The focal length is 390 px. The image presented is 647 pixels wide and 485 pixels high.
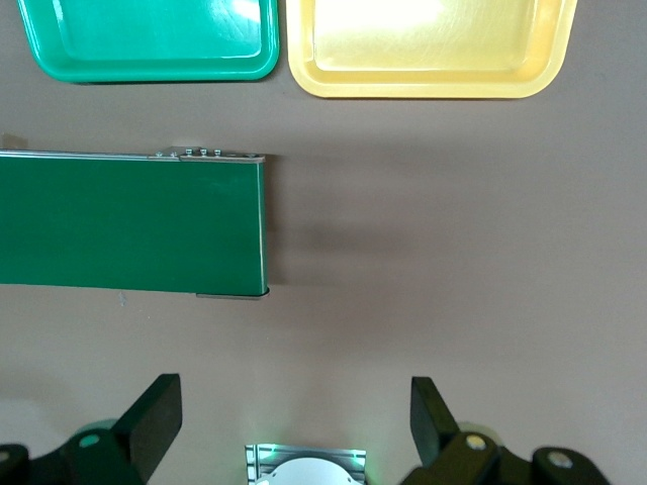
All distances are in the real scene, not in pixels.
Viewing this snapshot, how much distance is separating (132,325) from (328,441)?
351 mm

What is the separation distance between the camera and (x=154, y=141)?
1.470 feet

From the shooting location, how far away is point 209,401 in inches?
23.81

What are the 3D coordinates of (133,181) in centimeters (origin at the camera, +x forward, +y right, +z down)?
(39.3, -19.4, -6.4)

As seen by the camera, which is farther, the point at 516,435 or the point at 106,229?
the point at 516,435

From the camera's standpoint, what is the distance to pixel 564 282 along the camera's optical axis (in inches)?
19.42

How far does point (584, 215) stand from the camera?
45.8 cm

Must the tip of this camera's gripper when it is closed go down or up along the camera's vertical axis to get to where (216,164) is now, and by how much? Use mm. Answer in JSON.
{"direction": "up", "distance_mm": 138}

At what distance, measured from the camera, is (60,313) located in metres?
0.55

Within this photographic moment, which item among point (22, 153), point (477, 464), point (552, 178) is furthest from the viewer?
point (552, 178)

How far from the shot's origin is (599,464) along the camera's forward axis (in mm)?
620

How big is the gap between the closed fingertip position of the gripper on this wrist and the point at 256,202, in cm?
26.5

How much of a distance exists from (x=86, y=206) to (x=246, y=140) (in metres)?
0.18

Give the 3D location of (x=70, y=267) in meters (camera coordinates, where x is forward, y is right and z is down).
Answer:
(0.436, -0.287, 0.026)

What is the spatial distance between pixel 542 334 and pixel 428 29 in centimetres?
41.2

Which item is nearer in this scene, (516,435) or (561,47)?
(561,47)

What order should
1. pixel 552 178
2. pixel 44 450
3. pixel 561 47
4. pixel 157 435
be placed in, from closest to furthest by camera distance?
1. pixel 157 435
2. pixel 561 47
3. pixel 552 178
4. pixel 44 450

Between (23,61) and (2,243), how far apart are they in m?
0.20

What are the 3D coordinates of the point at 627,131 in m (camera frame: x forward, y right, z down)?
(0.419, 0.326, -0.122)

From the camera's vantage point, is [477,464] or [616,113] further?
[616,113]

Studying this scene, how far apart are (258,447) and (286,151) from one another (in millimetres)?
488

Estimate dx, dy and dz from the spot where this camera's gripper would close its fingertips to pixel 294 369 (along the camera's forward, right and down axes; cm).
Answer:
(40.7, -3.5, 12.3)

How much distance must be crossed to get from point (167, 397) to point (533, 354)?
0.54 m

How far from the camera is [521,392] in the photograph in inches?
22.37

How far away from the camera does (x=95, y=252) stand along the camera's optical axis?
0.43m

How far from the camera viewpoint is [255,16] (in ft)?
1.28

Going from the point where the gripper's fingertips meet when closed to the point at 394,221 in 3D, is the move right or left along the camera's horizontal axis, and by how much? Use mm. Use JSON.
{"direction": "right", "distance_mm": 94}
